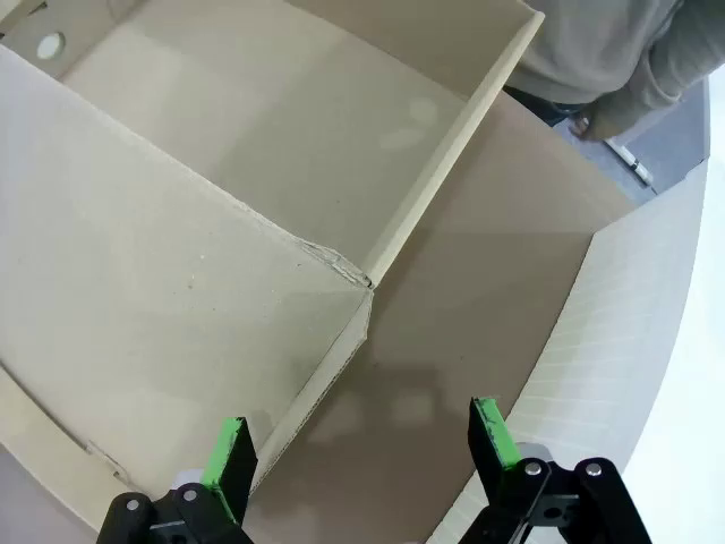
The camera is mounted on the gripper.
Q1. What is the range offset of the surface at 629,142 behind the surface at 529,338?
A1. About 909 millimeters further away.

Q2. What is the range offset of the surface at 604,151 behind the surface at 340,144?
A2. About 891 millimeters further away.

Q3. Find the distance between the surface at 523,164 and the camera.
A3. Depth: 273 millimeters.

Q4. I'd like to know the distance between the surface at 629,142 and the surface at 604,151.
A4. They're about 137 millimeters apart.

Q5. How much is the distance from the surface at 332,161 to the surface at 340,144?
A5. About 14 millimeters apart.

Q6. What's the distance to the surface at 332,161 from the camera position?
A6. Its depth is about 267 millimeters.

Q7. Tell me the distance between the surface at 529,338 and the surface at 585,272.
A7. About 61 millimeters, straight-line.

Q8. distance from camera to the surface at 585,272?
A8. Estimated at 254 millimeters.

